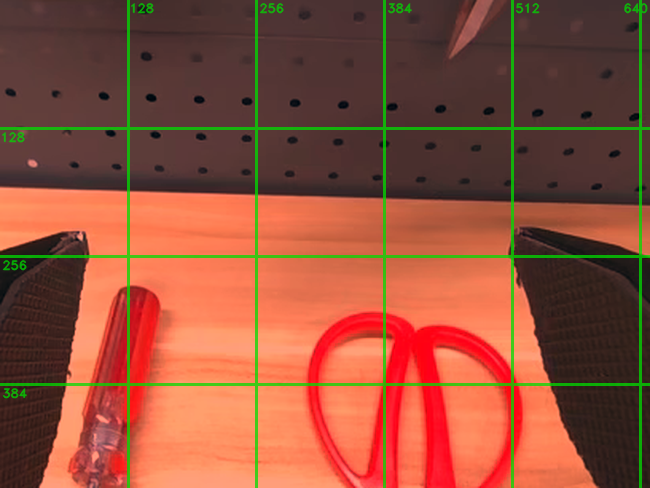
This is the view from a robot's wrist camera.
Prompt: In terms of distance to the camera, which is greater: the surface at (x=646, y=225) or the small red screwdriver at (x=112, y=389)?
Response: the surface at (x=646, y=225)

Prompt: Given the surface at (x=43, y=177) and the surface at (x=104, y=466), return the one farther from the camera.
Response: the surface at (x=43, y=177)

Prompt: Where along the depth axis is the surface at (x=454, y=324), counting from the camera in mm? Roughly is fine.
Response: 304 millimetres

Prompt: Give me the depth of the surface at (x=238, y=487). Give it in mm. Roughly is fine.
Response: 247 millimetres

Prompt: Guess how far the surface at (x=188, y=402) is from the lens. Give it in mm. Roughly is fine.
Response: 267 millimetres

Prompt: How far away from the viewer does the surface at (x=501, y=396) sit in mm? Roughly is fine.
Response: 283 millimetres

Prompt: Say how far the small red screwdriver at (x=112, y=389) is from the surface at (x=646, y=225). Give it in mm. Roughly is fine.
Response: 288 millimetres

